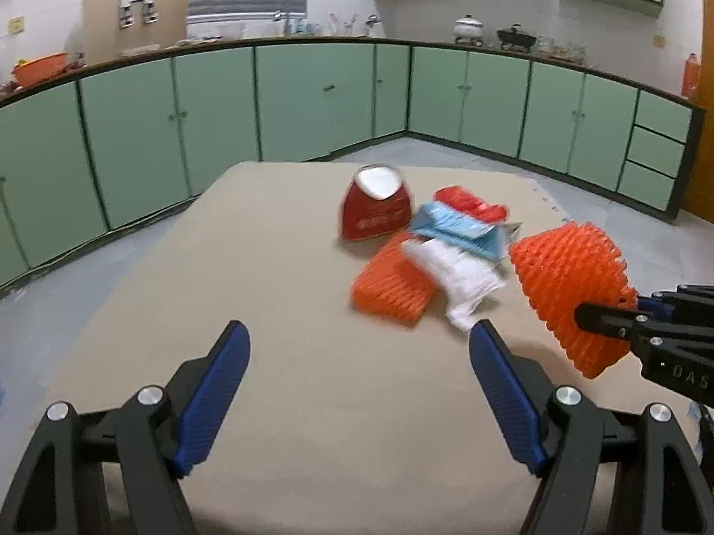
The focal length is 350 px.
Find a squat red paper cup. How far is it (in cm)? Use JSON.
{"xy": [375, 205], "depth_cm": 38.2}
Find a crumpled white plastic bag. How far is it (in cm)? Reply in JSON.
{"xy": [464, 279], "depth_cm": 30.0}
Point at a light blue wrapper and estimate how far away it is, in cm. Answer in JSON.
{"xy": [451, 224], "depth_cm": 37.5}
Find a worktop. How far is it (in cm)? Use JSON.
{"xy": [243, 273], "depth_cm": 35.4}
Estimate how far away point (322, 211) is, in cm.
47.4
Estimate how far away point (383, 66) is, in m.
2.263
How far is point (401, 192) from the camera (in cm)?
38.7
